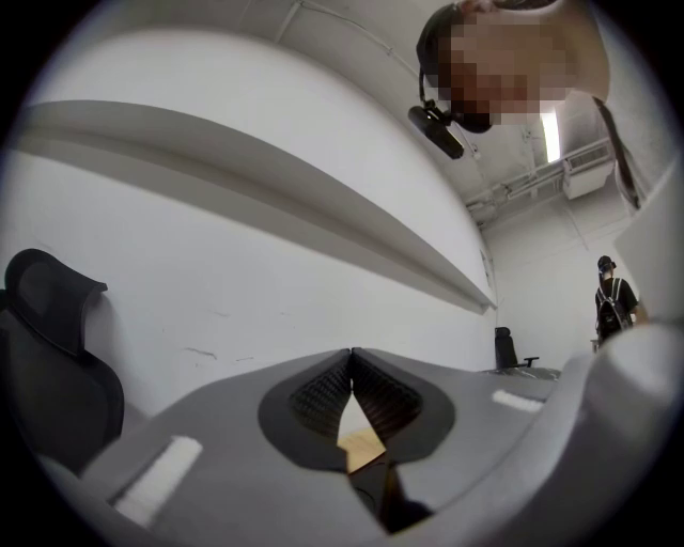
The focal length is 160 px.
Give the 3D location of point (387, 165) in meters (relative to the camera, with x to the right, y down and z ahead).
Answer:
(0.201, -0.500, 0.652)

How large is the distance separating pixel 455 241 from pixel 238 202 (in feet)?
4.11

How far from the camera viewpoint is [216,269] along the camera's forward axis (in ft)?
1.09

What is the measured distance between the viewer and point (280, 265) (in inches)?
17.08

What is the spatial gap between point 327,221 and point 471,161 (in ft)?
7.26

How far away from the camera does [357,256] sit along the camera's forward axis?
617mm

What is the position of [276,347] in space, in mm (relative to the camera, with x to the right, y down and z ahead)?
(-172, 191, 372)

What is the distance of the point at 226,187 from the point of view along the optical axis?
1.240 feet

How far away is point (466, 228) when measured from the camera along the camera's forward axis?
1489 millimetres

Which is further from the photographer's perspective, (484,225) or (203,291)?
(484,225)

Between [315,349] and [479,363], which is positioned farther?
[479,363]

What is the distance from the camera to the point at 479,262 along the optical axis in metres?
1.51

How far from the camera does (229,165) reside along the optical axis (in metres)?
0.36

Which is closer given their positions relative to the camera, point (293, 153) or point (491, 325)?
point (293, 153)

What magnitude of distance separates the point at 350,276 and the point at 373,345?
10.64 inches

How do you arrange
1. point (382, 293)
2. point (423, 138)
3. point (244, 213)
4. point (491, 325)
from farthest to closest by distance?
point (491, 325) → point (423, 138) → point (382, 293) → point (244, 213)

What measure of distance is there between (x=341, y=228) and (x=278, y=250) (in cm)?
26.4

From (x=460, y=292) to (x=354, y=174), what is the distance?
141.7 cm

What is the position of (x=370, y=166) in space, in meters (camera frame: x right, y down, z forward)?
(0.102, -0.412, 0.551)

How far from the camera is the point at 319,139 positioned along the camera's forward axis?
0.42 meters

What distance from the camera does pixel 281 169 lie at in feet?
1.26

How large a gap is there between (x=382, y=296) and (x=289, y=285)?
379 mm

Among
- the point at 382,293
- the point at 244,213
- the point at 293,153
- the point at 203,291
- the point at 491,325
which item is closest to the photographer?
the point at 203,291
